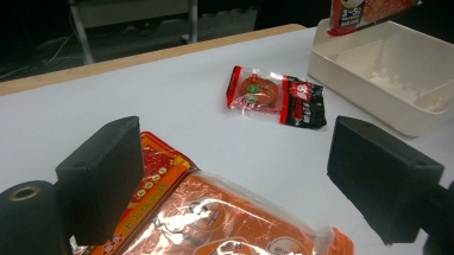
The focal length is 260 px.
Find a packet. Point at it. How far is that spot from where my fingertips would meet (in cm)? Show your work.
Where the fingertips would meet: at (232, 131), depth ≈ 10.8 cm
Packet: at (265, 91), depth ≈ 39.6 cm
Ahead = object depth − fingertip depth = 39.6 − 10.8 = 28.8 cm
Right of the fingertips ≈ 6.4 cm
Down from the fingertips ≈ -7.4 cm
Total distance = √(ahead² + right² + down²) = √(28.8² + 6.4² + (-7.4)²) = 30.4 cm
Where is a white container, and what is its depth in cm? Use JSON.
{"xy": [399, 72], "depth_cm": 45.6}
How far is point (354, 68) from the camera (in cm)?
46.8
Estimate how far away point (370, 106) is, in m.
0.395
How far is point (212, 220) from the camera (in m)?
0.237
